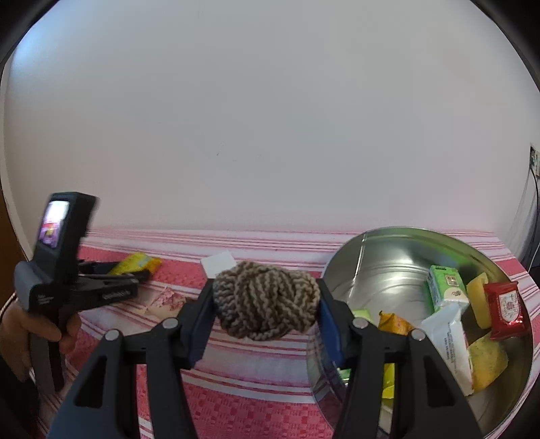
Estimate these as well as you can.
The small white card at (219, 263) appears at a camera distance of 27.9 cm.
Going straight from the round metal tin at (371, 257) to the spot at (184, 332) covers 22.6 cm.
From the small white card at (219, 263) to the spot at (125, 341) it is 21.8 cm.
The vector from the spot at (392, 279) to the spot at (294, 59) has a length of 32.7 cm.
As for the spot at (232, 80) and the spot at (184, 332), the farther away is the spot at (232, 80).
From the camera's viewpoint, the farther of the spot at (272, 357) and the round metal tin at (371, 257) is the round metal tin at (371, 257).
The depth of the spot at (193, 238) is 34.7 cm.
